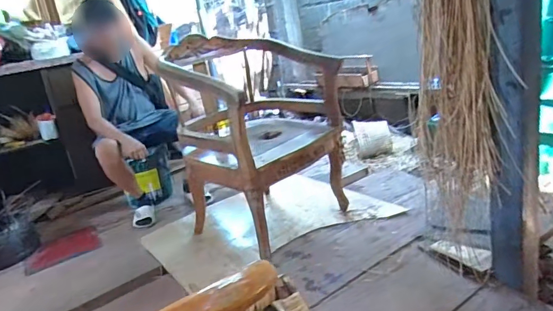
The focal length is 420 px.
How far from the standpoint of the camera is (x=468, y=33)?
1.095m

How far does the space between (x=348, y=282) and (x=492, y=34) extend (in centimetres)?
91.4

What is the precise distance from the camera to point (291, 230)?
1.821 metres

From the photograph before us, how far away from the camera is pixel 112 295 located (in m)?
1.613

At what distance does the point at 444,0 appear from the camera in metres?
1.072

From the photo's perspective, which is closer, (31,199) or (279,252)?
(279,252)

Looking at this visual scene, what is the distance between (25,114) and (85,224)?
842 millimetres

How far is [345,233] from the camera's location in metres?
1.762

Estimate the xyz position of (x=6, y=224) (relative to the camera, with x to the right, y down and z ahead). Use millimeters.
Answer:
(-1324, 337, 2051)

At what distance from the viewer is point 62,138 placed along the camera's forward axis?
2528 millimetres

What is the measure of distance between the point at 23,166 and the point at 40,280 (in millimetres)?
850

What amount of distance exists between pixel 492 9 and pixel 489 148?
376 millimetres

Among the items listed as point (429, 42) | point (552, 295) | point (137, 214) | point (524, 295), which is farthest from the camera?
point (137, 214)

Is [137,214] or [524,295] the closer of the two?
[524,295]

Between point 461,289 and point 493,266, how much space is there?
0.132 metres

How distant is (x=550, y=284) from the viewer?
62.39 inches

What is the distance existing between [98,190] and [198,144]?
46.60 inches

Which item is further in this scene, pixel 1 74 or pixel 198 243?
pixel 1 74

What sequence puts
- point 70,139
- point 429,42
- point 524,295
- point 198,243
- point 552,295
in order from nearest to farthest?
1. point 429,42
2. point 524,295
3. point 552,295
4. point 198,243
5. point 70,139

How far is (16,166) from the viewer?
2329 mm

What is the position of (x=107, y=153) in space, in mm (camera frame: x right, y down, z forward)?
(-780, -9, 1936)

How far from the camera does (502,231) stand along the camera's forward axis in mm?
1304

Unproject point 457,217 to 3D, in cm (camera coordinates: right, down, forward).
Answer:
(55.7, 19.0, 128.6)
